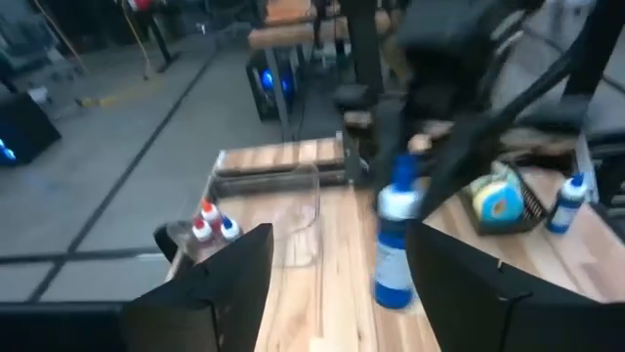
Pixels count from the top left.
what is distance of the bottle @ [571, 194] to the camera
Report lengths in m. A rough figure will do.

0.48m

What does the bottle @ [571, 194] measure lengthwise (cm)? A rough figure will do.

10cm

